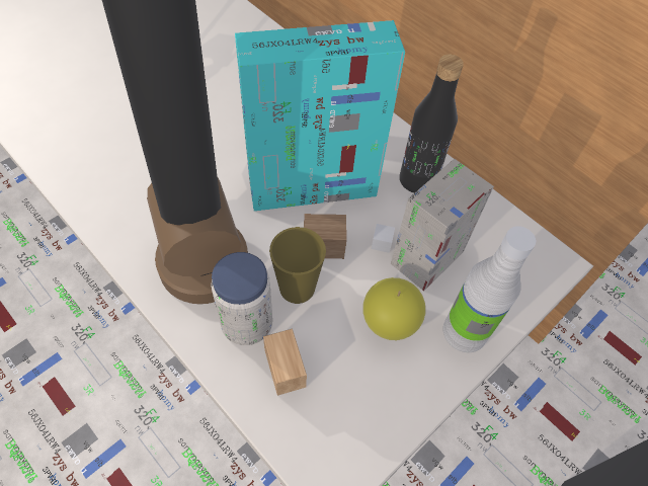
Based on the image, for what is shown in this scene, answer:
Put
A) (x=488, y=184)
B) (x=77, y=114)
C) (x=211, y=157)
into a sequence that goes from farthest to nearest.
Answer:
(x=77, y=114)
(x=488, y=184)
(x=211, y=157)

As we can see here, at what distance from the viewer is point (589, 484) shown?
3.633 ft

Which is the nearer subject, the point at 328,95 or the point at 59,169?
the point at 328,95

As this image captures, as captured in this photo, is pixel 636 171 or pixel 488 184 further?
pixel 636 171

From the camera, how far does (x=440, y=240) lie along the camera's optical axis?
71.8 cm

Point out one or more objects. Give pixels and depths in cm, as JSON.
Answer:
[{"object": "bottle", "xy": [488, 293], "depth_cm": 65.5}, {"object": "block", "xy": [329, 232], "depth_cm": 81.0}, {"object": "box", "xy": [317, 110], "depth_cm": 73.0}]

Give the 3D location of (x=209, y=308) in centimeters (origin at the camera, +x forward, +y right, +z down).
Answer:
(79.6, -15.4, 8.8)

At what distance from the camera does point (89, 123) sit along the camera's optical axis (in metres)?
0.964

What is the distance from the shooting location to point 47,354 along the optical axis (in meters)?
1.430

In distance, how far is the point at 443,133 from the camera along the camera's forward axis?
0.802 m

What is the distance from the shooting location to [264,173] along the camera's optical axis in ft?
2.671

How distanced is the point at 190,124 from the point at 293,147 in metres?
0.239

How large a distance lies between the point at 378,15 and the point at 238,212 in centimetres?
62.0

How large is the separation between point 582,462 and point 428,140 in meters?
0.946

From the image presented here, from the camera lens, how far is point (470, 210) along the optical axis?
714 millimetres

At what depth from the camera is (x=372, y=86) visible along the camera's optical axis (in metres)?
0.712

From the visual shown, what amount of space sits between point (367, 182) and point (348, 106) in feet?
0.539

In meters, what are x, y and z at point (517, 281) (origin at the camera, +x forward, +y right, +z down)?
(0.650, 0.213, 0.043)
